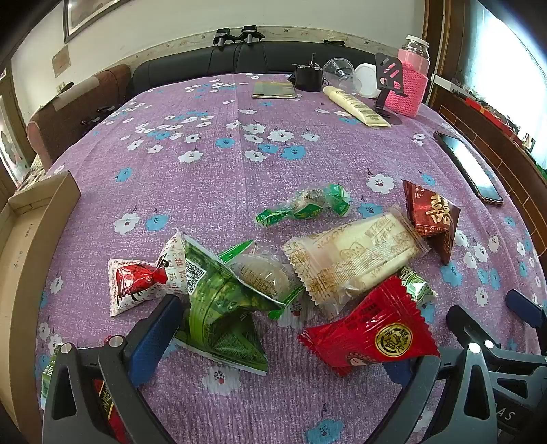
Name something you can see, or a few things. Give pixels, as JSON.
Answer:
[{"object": "green packet", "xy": [222, 307]}]

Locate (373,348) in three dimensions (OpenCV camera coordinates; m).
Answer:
(0.036, 0.039, 0.058)

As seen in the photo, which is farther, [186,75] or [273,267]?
[186,75]

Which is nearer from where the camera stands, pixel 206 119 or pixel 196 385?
pixel 196 385

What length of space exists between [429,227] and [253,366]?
0.143 m

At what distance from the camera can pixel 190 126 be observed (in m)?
0.246

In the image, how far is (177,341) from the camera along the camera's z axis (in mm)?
96

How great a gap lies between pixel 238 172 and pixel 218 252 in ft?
0.268

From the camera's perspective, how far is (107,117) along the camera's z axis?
0.337 m

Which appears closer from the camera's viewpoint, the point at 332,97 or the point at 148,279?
the point at 148,279

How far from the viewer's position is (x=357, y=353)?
6.5 cm

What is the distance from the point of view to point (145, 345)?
0.208 feet

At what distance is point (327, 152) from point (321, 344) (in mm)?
184

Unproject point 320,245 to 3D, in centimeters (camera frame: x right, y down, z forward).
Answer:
(2.6, 0.5, 10.5)

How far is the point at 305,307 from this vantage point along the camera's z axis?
0.112 meters

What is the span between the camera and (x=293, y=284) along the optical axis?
0.104 m

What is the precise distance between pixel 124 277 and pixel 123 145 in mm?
240

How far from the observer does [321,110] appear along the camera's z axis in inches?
11.06
